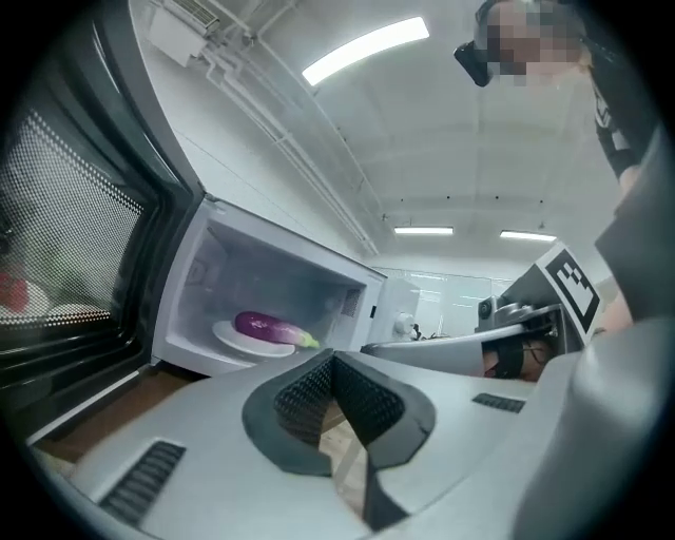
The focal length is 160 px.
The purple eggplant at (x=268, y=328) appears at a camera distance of 0.27 m.
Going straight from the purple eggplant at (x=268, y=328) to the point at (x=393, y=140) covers 3.23 m.
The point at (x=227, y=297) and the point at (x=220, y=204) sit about 0.31 m from each other.
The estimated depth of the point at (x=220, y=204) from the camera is 0.18 m.
